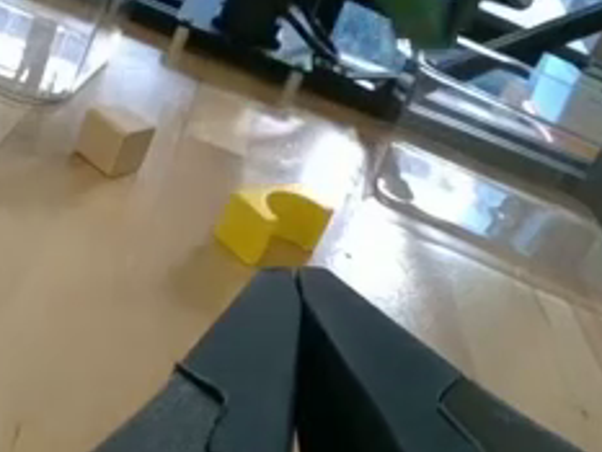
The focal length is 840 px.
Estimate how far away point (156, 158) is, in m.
0.538
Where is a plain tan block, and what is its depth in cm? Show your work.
Position in the image: (114, 138)
Edge pixels: (83, 125), (144, 155)
Apparent span = sqrt((144 - 83)^2 + (155 - 125)^2) = 68 px
Physical span ≈ 4.0 cm
Distance from the camera = focal length * physical span / apparent span = 840 * 4.0 / 68 = 49.4 cm
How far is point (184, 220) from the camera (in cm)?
48.2
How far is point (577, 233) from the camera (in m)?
0.624
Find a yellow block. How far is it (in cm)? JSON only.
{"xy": [280, 213], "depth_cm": 48.8}
